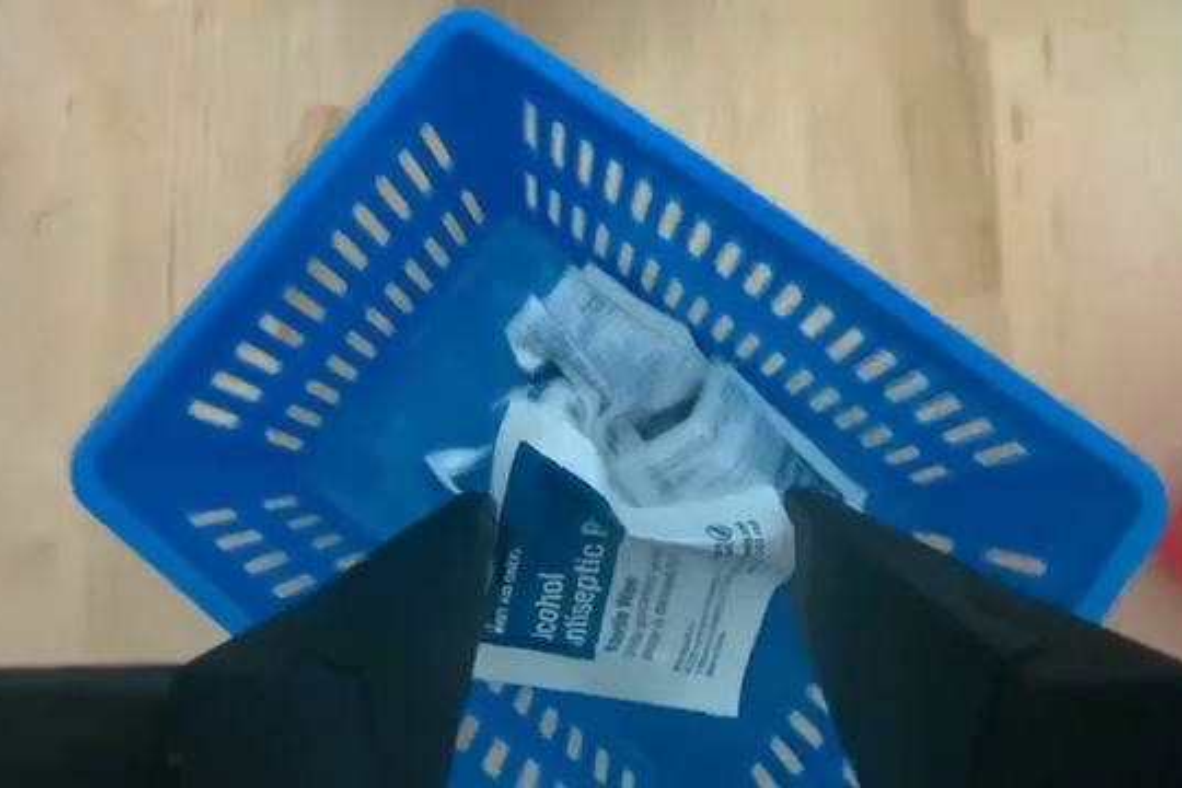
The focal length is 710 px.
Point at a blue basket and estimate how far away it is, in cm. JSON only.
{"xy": [495, 176], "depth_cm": 16.6}
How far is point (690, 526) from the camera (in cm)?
10.8
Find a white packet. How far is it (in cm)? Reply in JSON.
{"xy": [635, 587], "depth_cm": 11.3}
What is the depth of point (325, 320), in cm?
15.2
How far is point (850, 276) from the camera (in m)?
0.122
